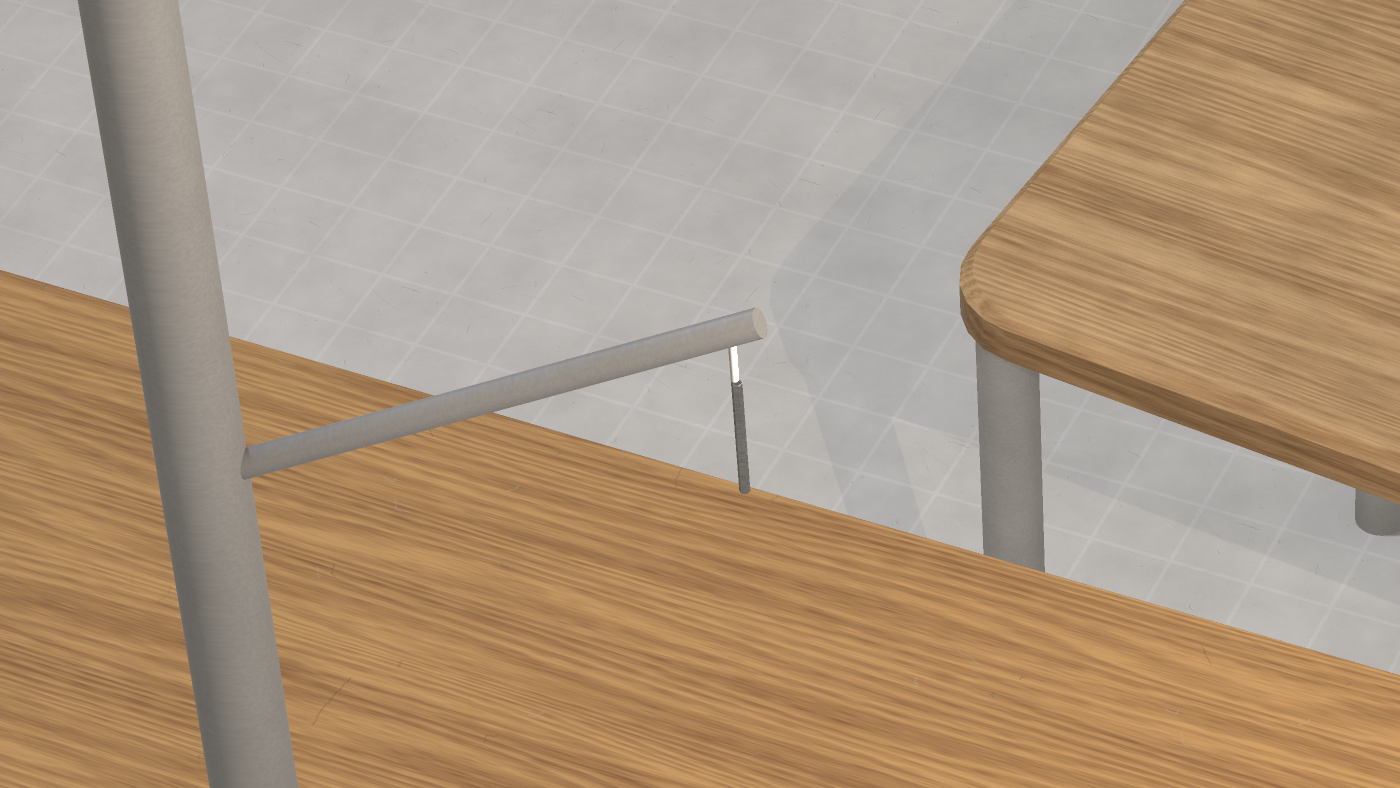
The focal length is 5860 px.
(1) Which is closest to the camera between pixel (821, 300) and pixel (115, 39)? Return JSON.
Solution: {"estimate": "pixel (115, 39)"}
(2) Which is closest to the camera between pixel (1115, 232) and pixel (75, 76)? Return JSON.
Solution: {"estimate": "pixel (1115, 232)"}
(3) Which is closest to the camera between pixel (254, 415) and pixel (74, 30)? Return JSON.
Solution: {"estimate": "pixel (254, 415)"}
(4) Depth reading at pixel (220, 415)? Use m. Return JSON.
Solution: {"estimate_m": 1.62}
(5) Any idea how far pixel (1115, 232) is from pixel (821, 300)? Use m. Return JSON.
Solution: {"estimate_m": 0.68}
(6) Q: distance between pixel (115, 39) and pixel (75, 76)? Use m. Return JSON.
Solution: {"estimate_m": 1.96}
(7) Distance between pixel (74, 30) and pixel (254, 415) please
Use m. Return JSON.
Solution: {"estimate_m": 1.44}
